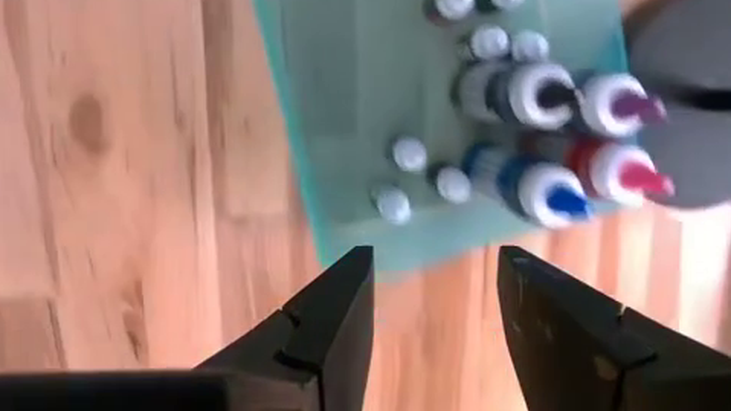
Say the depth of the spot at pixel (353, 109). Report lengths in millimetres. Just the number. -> 301
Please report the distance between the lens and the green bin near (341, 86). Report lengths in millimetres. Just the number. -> 296
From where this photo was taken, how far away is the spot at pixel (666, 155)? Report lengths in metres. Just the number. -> 0.313
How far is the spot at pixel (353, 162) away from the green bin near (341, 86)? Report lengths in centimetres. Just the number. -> 4.7
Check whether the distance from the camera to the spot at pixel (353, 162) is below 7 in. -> nope
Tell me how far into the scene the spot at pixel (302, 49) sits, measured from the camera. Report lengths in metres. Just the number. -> 0.287
